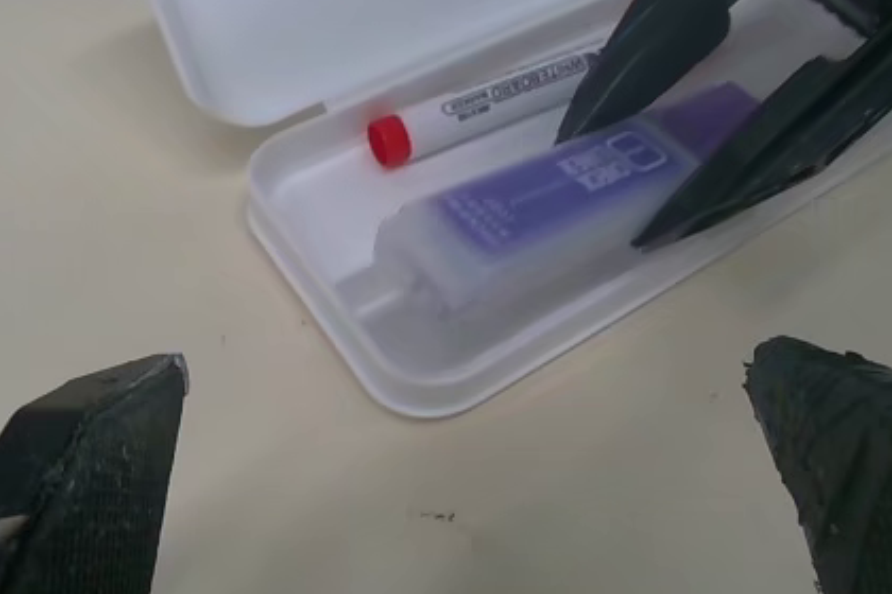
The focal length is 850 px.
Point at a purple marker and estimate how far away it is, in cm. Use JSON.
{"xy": [500, 236], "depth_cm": 17.6}
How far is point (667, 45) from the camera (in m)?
0.203
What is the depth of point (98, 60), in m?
0.254
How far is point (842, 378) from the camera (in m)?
0.086
